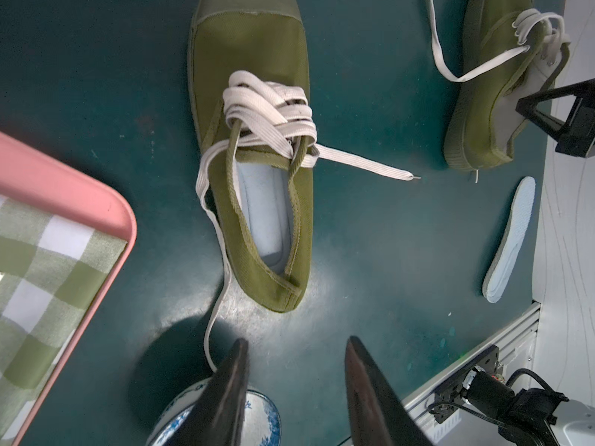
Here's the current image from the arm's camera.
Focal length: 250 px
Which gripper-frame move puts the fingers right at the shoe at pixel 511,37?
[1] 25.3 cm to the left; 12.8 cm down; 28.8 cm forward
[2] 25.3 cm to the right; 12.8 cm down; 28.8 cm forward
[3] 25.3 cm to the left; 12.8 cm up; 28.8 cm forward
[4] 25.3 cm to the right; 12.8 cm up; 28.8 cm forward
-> 4
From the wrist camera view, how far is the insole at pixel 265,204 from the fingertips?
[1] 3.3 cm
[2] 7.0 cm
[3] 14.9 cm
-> 3
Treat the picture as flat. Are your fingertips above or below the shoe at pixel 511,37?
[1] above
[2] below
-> 2
